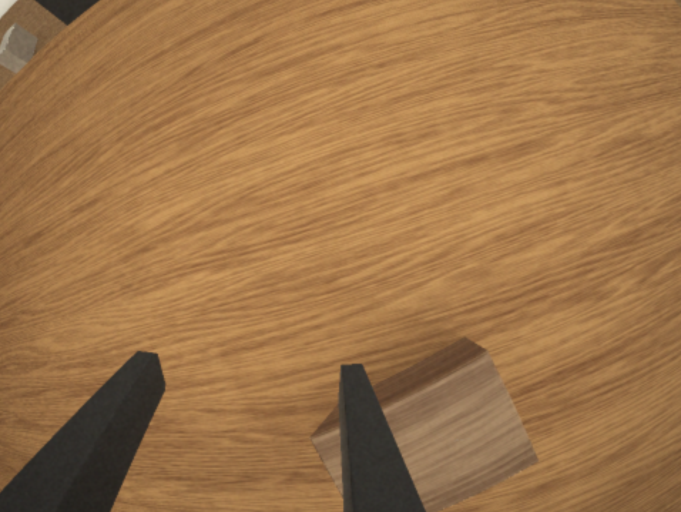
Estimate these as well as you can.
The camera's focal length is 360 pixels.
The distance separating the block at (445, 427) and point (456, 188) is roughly 13.5 cm.
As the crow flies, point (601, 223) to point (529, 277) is 6.2 cm.
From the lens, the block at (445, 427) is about 12.8 cm away.
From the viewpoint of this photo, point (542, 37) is 20.6 cm away.
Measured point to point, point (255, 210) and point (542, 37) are 24.7 cm apart.
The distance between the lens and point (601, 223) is 18.4 cm.
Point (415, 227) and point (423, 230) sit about 0.5 cm from each other.
